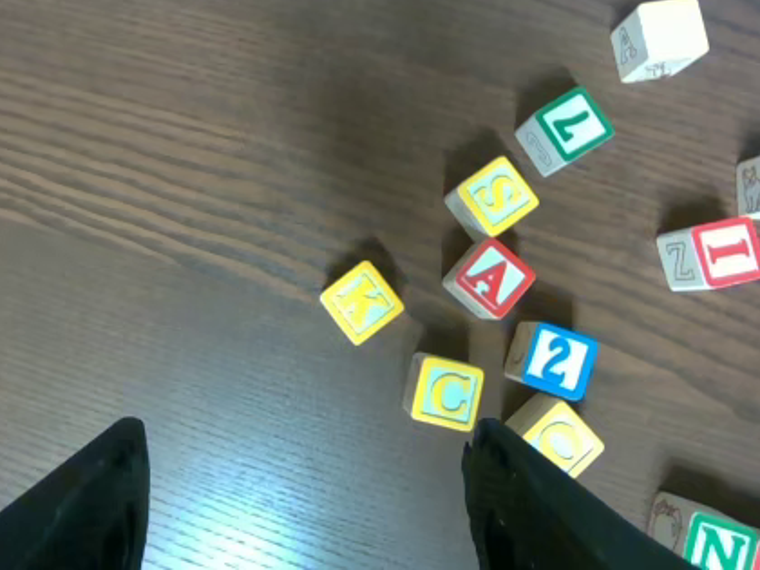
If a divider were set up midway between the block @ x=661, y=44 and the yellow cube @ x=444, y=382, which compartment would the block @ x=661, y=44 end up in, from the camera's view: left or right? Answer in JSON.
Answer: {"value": "right"}
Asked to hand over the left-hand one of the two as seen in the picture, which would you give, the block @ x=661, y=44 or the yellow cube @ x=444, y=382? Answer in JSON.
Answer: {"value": "the yellow cube"}
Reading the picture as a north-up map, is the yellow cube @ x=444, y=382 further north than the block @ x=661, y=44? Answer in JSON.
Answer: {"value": "no"}
